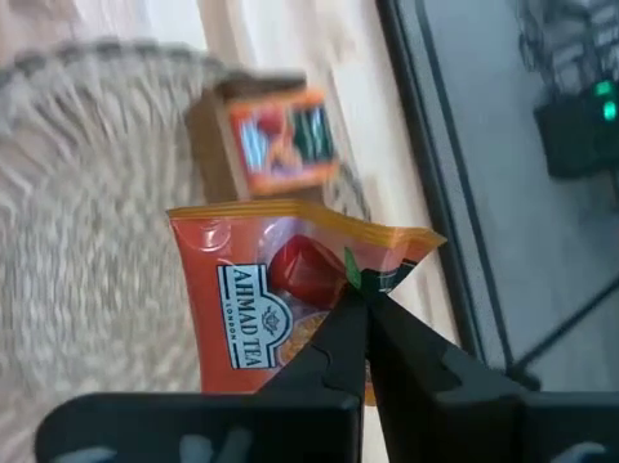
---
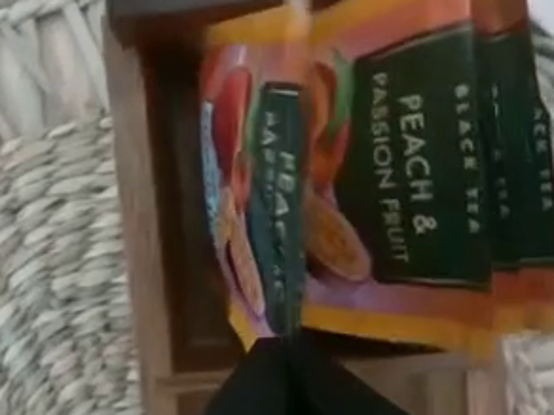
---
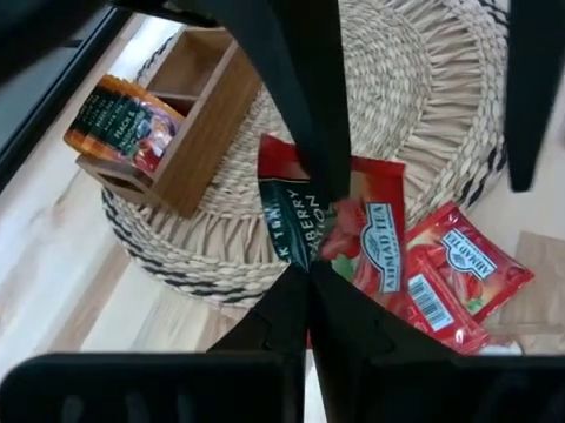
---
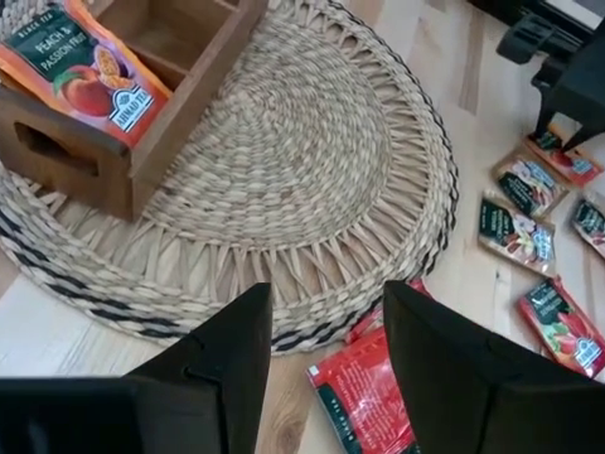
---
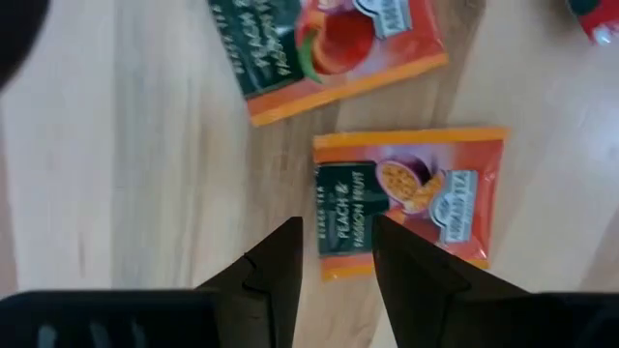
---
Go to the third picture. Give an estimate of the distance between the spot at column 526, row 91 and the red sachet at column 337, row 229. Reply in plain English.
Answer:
approx 0.06 m
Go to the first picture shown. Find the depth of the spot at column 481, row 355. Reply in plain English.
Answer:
0.48 m from the camera.
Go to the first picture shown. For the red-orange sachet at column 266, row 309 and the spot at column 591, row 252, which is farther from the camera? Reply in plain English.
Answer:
The farther one is the spot at column 591, row 252.
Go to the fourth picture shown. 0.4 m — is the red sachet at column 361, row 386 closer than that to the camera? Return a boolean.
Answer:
True
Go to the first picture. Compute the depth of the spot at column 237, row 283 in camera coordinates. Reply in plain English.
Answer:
The camera is 0.11 m from the spot at column 237, row 283.
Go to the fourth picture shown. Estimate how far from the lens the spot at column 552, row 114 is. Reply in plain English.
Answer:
Around 0.42 m.
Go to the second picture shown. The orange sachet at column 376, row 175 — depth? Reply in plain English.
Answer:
0.12 m.
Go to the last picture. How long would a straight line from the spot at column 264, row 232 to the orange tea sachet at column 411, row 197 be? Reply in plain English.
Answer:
Roughly 0.06 m.
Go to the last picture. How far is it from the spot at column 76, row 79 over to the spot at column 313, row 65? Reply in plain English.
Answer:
The distance is about 0.09 m.
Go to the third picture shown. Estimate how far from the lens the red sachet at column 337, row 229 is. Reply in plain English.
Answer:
Depth: 0.12 m.
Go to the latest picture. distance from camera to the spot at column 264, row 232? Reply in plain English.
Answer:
0.14 m, roughly.
